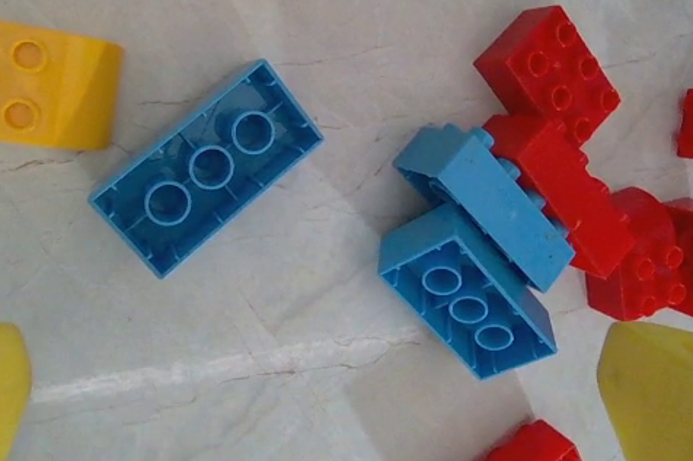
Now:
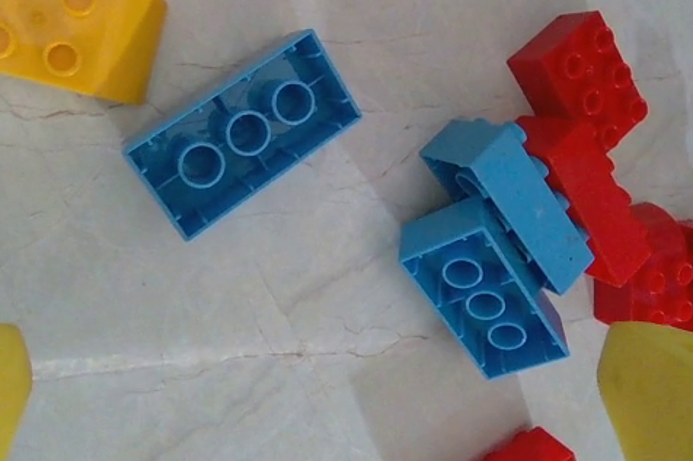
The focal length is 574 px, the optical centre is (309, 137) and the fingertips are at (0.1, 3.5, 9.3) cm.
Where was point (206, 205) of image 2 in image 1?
[177, 241]
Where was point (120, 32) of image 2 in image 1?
[75, 83]
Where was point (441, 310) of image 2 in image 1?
[426, 317]
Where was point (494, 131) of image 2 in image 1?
[460, 139]
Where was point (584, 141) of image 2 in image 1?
[554, 138]
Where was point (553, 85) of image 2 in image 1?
[520, 83]
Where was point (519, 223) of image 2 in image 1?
[493, 226]
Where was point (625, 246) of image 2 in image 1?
[606, 238]
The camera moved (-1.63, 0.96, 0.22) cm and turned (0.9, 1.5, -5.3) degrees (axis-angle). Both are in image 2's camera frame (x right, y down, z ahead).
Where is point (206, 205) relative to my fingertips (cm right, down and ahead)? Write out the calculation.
Match in image 1: (177, 241)
Lens distortion: small
Corrected for the turn = (177, 241) rotated by (-0.9, -1.5, 5.3) degrees = (151, 238)
Shift in x = 151 - 206 = -55 px
Pixels from centre = 151 - 309 = -158 px
Depth = (focal length * move right - pixels from centre * move ahead) / shift = (574 * (-1.63) - (-158) * 0.22) / (-55) = (-935.62 - (-34.76)) / (-55) = -900.86 / (-55) = 16.4 cm
Right of the camera = (x - centre x) * depth / focal length = (206 - 309) * 16.4 / 574 = -2.9 cm
Down from the camera = (y - centre y) * depth / focal length = (205 - 137) * 16.4 / 574 = 1.9 cm
From the fingertips = (right, down, depth) - fingertips = (-2.9, 1.9, 16.4) - (0.1, 3.5, 9.3) = (-3.0, -1.6, 7.1) cm
Between the fingers? no
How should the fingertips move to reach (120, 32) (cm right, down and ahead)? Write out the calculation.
Match in image 1: (75, 83)
Lens distortion: small
Corrected for the turn = (75, 83) rotated by (-0.9, -1.5, 5.3) degrees = (63, 69)
Shift in x = 63 - 120 = -57 px
Pixels from centre = 63 - 309 = -246 px
Depth = (focal length * move right - pixels from centre * move ahead) / shift = (574 * (-1.63) - (-246) * 0.22) / (-57) = (-935.62 - (-54.12)) / (-57) = -881.5 / (-57) = 15.5 cm
Right of the camera = (x - centre x) * depth / focal length = (120 - 309) * 15.5 / 574 = -5.1 cm
Down from the camera = (y - centre y) * depth / focal length = (32 - 137) * 15.5 / 574 = -2.8 cm
From the fingertips = (right, down, depth) - fingertips = (-5.1, -2.8, 15.5) - (0.1, 3.5, 9.3) = (-5.2, -6.3, 6.2) cm
Between the fingers? no
